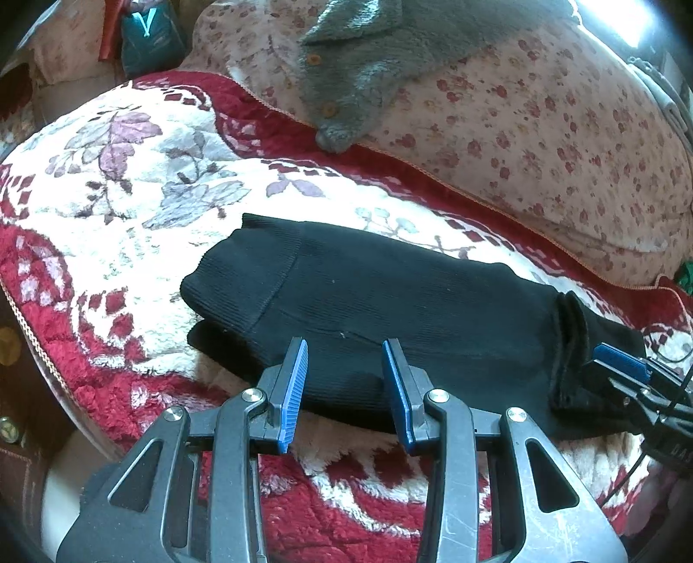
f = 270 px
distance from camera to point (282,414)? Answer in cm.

7.2 centimetres

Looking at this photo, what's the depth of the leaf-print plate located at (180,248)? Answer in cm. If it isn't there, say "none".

none

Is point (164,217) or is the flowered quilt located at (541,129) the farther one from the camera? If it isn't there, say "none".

the flowered quilt located at (541,129)

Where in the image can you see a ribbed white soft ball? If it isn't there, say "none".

none

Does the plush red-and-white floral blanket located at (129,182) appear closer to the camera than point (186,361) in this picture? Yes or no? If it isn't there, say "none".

no

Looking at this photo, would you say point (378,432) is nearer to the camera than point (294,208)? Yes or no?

yes

